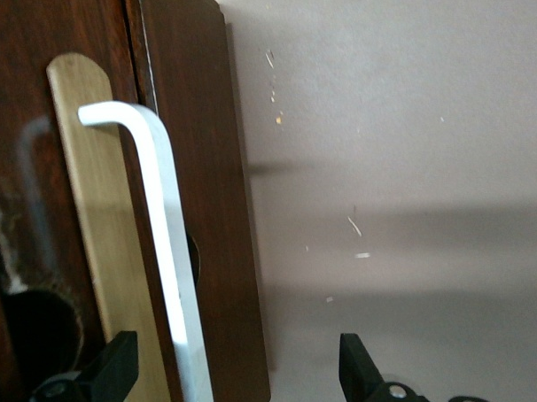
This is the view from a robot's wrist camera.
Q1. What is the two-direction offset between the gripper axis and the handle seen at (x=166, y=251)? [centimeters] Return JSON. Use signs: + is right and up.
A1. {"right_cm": -2.7, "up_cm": 4.9}

